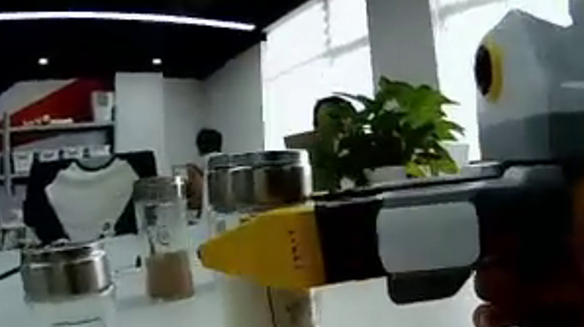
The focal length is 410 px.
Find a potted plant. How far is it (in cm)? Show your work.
Position in the image: (390, 136)
Opposite edges: (316, 140), (449, 119)
Size in pixels = √((449 − 316)² + (140 − 119)²) = 135 px
True size ≈ 35.7 cm
Depth = focal length × true size / size in pixels = 410 × 35.7 / 135 = 108.4 cm
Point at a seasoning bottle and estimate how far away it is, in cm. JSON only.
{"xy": [69, 288], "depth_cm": 14.5}
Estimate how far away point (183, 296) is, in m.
0.385
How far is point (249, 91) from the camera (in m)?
4.653
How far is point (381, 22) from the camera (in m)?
3.012
